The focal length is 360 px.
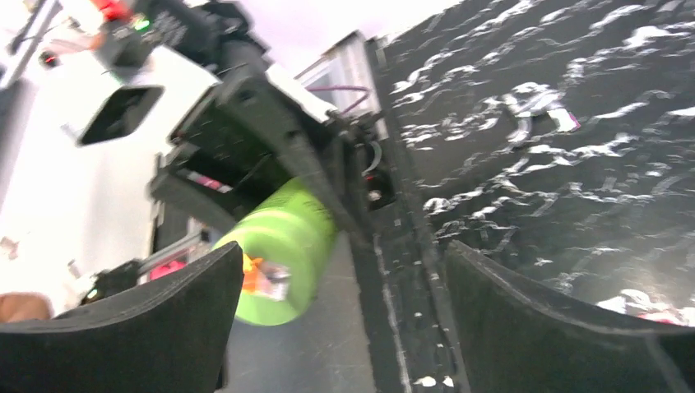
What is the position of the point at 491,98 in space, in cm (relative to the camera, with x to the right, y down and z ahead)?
(23.2, -15.8, 57.4)

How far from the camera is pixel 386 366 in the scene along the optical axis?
1.743 ft

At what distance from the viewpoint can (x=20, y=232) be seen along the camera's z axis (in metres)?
1.788

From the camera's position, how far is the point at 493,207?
20.46 inches

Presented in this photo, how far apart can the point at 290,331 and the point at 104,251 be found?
1990 millimetres

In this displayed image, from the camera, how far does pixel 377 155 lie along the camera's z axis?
656 mm

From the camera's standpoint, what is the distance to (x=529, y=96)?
0.538 metres

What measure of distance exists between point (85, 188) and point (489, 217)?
2.395 m

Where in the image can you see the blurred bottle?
[282,247]

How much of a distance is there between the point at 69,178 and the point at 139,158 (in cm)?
50.1

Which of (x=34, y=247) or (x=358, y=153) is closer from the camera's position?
(x=358, y=153)

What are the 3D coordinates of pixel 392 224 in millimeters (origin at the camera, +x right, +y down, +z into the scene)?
(77, 48, 605)

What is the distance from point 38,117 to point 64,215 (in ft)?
1.932

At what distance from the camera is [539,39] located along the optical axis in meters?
0.559

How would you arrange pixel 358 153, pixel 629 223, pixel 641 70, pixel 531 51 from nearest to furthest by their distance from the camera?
pixel 358 153 → pixel 629 223 → pixel 641 70 → pixel 531 51

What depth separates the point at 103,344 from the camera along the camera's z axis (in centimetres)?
6.3

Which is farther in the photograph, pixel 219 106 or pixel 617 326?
pixel 219 106

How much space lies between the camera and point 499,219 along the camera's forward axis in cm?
50.9
